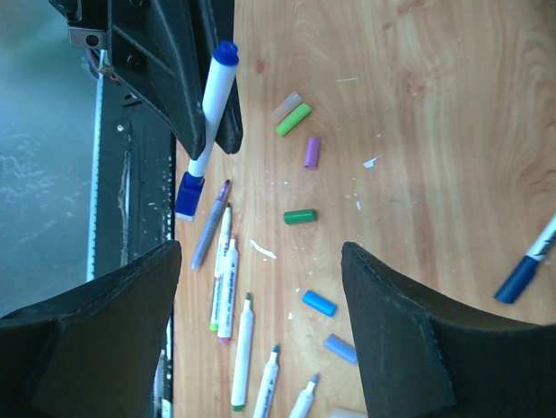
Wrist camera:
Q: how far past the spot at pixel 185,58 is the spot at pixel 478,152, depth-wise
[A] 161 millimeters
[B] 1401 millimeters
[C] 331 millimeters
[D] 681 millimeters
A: A
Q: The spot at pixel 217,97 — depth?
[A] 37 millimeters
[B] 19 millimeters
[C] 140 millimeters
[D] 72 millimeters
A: C
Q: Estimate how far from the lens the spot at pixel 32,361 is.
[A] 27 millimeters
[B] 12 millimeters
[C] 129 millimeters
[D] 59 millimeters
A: D
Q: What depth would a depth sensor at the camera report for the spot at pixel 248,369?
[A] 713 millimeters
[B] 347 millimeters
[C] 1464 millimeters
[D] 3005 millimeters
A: B
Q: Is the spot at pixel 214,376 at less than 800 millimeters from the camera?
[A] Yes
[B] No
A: A
